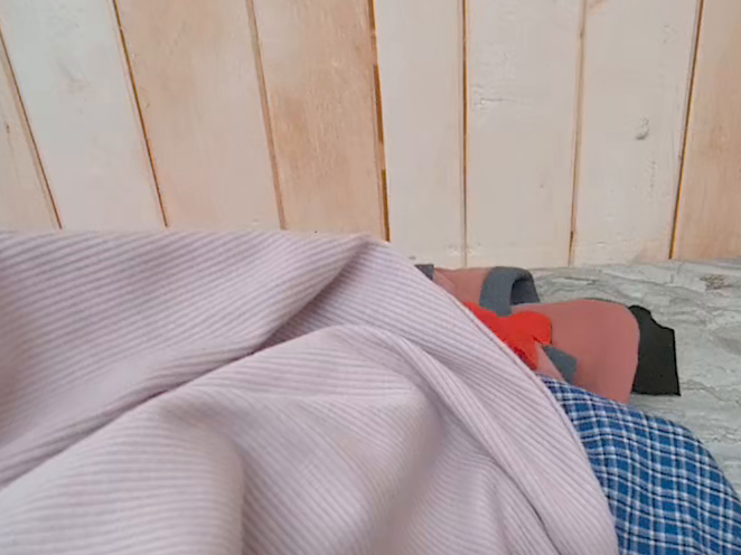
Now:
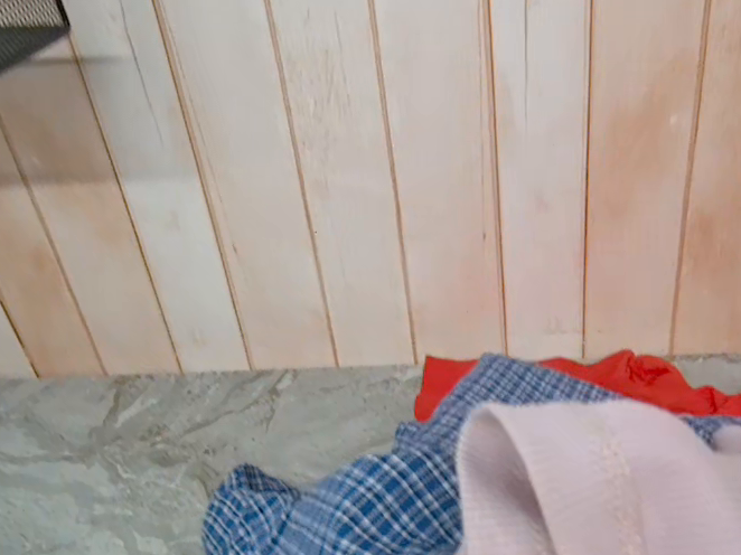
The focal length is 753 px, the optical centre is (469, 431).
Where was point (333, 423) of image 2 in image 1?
out of view
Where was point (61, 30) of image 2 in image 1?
out of view
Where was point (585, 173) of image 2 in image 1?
[118, 35]
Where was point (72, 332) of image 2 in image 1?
out of view
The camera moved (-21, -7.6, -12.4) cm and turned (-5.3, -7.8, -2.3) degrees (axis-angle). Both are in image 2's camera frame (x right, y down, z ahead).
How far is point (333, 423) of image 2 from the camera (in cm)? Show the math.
Same point in image 1: out of view, so can't triangulate
Estimated depth: about 56.3 cm
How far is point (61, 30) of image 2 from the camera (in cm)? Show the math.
Same point in image 1: out of view, so can't triangulate
Estimated depth: about 44.6 cm
